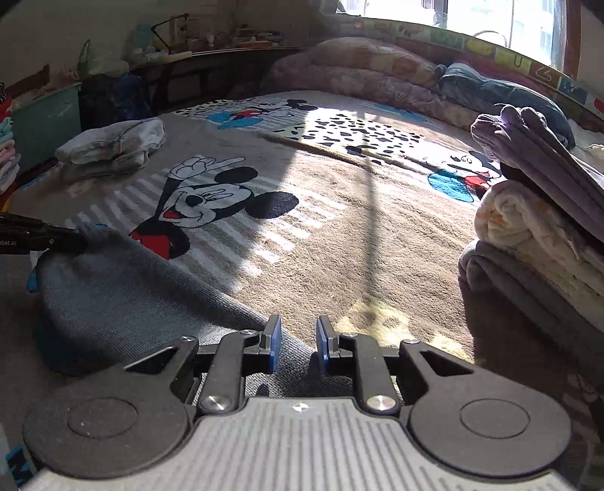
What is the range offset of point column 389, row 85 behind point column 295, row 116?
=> 0.198 m
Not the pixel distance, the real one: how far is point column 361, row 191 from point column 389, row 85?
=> 0.799 m
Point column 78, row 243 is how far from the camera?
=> 0.216 m
